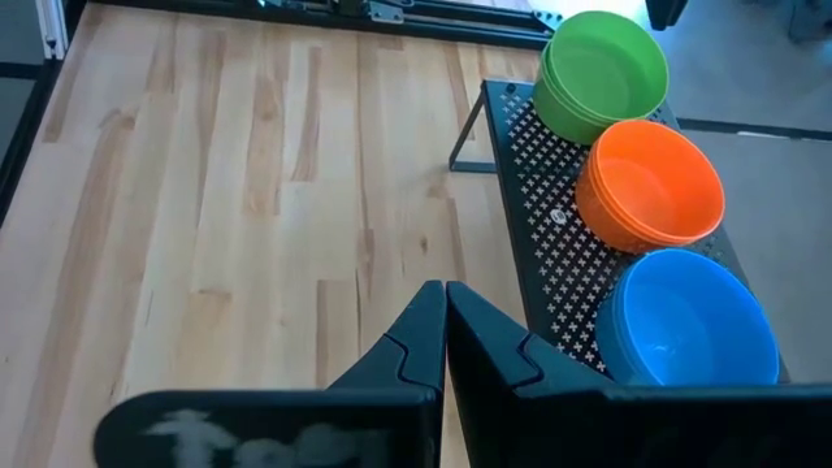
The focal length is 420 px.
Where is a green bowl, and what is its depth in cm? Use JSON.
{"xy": [605, 63], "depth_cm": 43.7}
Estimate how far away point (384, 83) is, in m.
0.62
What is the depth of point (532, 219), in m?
0.38
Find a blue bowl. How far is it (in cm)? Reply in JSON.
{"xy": [694, 330], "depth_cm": 35.1}
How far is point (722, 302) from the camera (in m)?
0.33
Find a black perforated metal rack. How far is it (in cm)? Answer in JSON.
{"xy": [570, 268], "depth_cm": 36.7}
